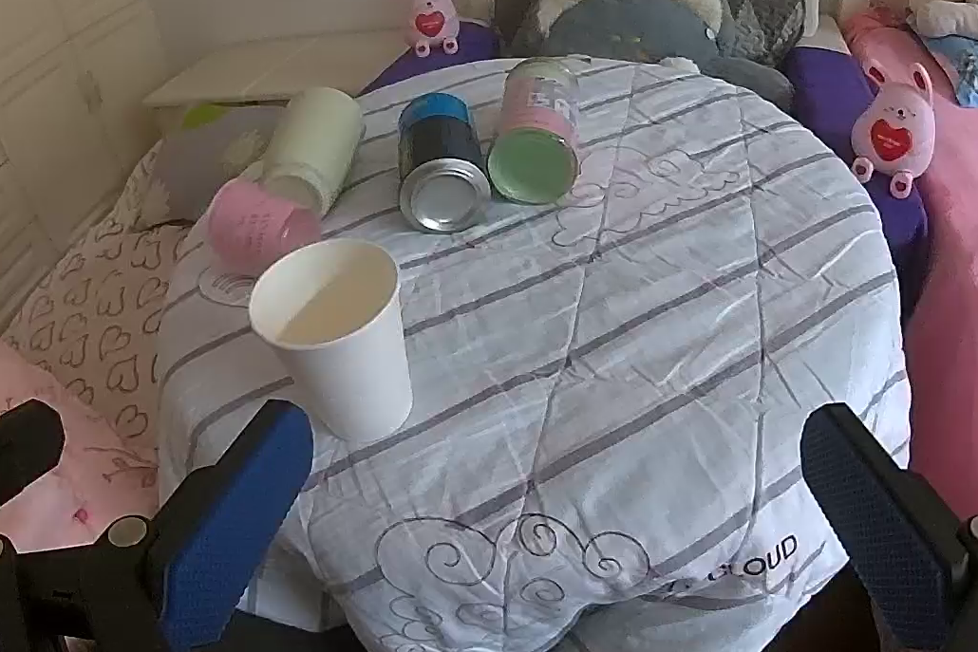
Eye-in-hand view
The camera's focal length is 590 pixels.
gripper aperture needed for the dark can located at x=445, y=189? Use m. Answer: Somewhere near 0.06 meters.
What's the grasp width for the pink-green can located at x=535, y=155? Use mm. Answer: That'd be about 58 millimeters.
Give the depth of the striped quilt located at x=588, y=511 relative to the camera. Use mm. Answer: Roughly 246 millimeters from the viewpoint.
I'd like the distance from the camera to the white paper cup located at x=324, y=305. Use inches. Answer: It's 11 inches away.
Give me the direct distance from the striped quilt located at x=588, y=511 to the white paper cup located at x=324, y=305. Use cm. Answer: Around 16 centimeters.
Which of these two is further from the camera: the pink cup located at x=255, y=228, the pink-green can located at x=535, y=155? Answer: The farther one is the pink-green can.
